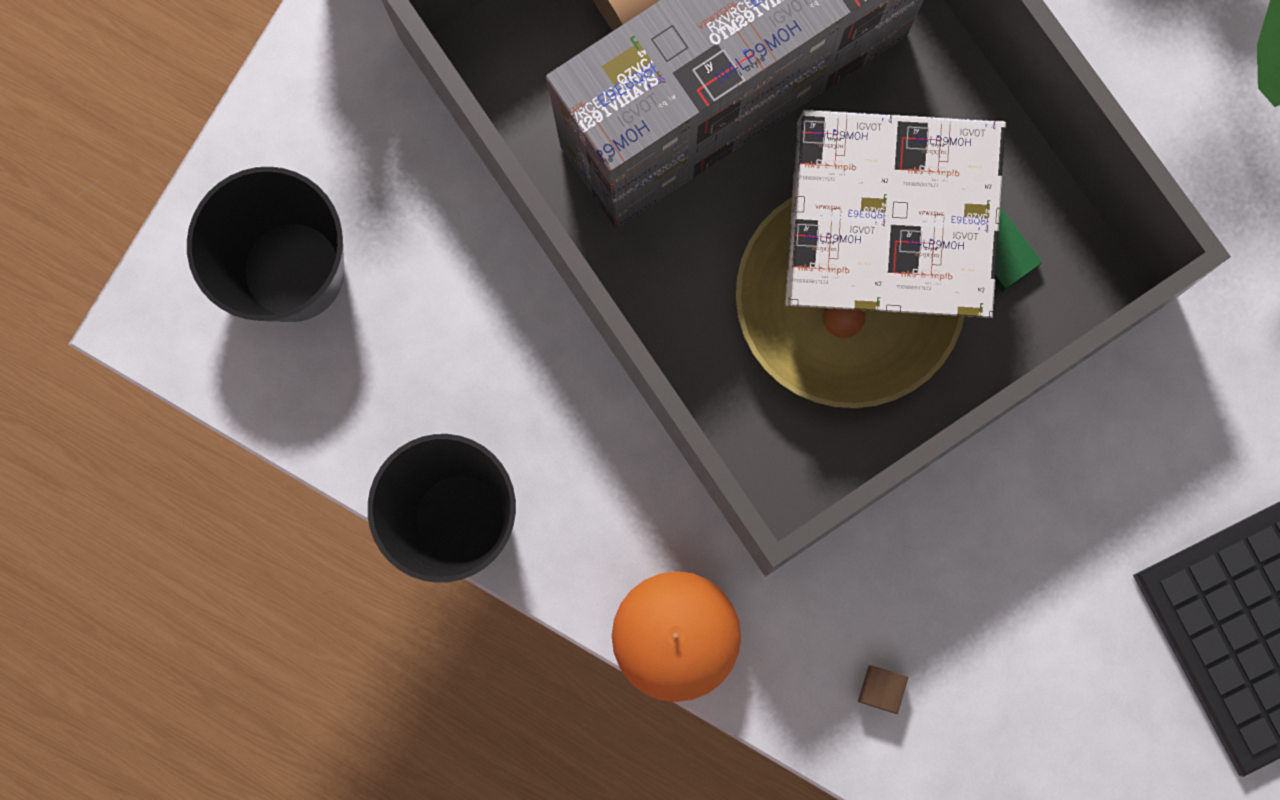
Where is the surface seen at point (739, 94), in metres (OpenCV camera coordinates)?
(0.054, -0.164, 1.061)

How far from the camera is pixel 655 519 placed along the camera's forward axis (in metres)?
1.18

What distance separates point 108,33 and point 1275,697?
127.1cm

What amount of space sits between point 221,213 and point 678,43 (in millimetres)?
295

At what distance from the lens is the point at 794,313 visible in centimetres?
118.4

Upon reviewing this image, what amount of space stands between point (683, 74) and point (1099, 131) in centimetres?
24.3

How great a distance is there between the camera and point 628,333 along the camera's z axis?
1071mm

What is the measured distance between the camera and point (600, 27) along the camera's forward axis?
3.986 feet

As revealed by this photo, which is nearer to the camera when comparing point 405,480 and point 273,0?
point 405,480

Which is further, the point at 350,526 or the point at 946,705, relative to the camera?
the point at 350,526

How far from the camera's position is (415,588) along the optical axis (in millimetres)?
1815

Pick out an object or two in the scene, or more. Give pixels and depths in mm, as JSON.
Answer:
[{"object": "box", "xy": [895, 213], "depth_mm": 1075}]

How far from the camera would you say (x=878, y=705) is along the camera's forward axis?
1.14 metres

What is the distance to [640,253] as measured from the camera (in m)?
1.20

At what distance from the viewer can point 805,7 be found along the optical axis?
1044mm

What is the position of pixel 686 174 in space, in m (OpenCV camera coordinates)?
(0.028, -0.135, 1.177)

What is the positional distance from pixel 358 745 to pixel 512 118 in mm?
784
